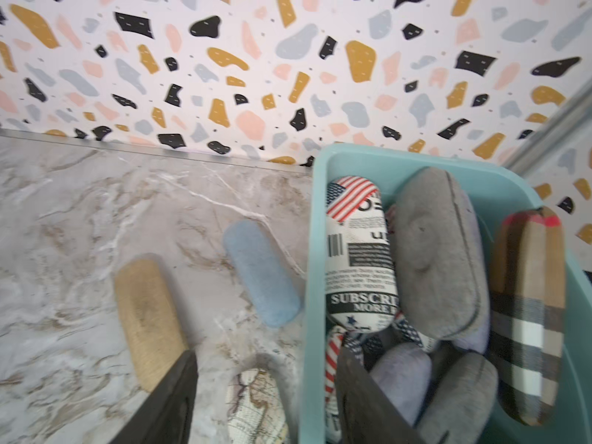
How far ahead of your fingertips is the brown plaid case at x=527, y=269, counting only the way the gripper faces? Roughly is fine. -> 96 mm
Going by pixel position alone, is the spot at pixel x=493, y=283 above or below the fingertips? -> above
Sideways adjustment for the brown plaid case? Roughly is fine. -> 201 mm to the right
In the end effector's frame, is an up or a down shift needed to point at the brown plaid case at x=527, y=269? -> down
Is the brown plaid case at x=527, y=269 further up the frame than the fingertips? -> yes
